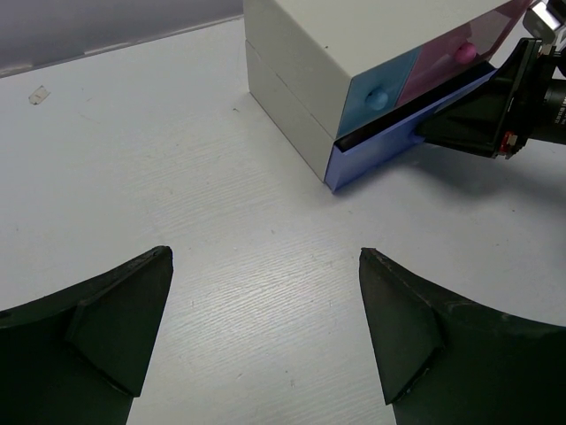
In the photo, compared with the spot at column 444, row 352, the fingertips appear higher.
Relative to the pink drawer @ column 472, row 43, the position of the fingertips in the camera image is lower.
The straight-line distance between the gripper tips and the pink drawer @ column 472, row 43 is 33 centimeters.
